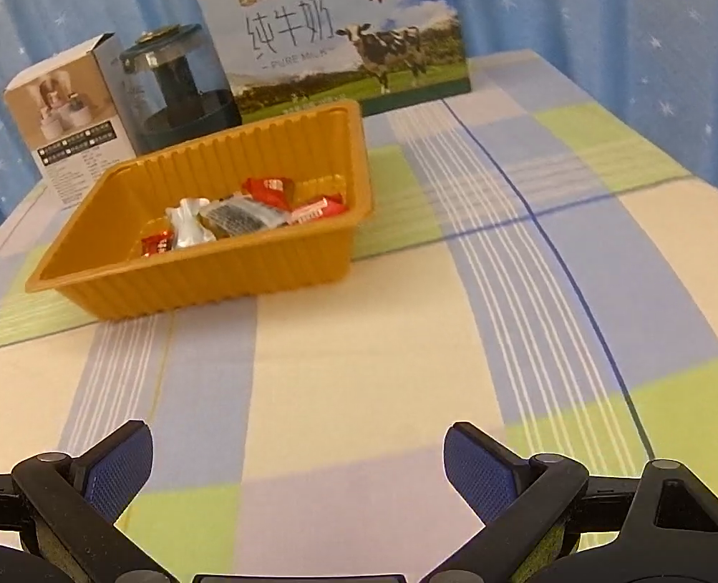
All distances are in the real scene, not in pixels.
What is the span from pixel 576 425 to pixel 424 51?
1.499ft

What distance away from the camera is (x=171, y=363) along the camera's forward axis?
1.194 feet

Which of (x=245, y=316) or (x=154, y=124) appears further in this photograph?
(x=154, y=124)

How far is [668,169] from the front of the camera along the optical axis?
1.322 ft

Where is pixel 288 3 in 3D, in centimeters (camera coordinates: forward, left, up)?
(51.4, 6.8, 31.1)

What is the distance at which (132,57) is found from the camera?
521 mm

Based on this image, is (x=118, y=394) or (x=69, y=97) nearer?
(x=118, y=394)

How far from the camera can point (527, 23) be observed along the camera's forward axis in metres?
0.699

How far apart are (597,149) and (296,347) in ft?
1.067

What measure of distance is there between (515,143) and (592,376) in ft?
0.906

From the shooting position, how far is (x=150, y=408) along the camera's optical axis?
0.334 meters

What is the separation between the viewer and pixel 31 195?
710 millimetres

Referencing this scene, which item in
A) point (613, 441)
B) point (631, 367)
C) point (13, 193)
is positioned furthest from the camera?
point (13, 193)

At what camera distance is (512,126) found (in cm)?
51.2

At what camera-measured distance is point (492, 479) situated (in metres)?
0.104

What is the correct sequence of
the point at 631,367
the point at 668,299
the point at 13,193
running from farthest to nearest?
the point at 13,193 → the point at 668,299 → the point at 631,367

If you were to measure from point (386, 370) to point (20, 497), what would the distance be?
258 mm

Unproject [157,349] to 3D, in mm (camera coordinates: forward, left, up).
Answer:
(378, 149, -43)

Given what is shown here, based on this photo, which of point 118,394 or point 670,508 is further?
point 118,394

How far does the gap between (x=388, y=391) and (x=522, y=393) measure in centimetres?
7.7

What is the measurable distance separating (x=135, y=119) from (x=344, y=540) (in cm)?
56.2

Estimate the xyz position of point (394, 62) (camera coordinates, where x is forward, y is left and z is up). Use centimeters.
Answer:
(56.9, -4.5, 25.9)

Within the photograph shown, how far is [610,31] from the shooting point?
2.206 ft
